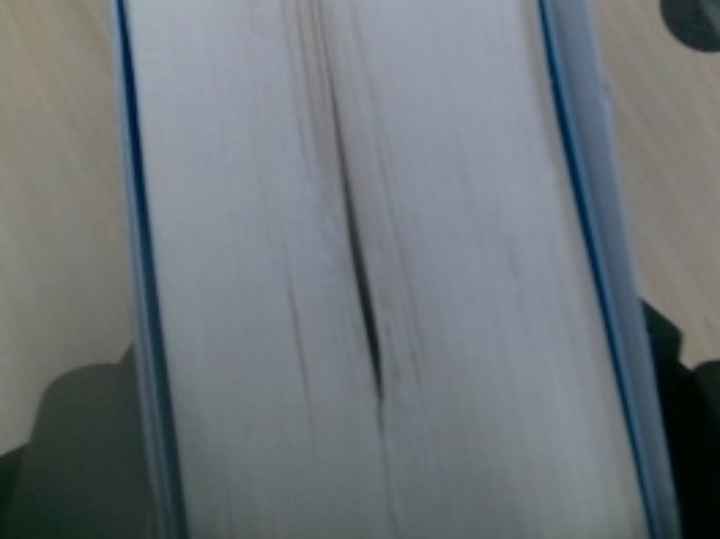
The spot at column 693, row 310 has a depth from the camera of 11.8 in.
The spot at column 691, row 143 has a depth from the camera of 12.0 in.
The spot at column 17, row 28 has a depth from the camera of 11.1 in.
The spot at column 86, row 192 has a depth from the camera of 11.1 in.
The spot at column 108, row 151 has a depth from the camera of 11.1 in.
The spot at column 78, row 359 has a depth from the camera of 10.9 in.
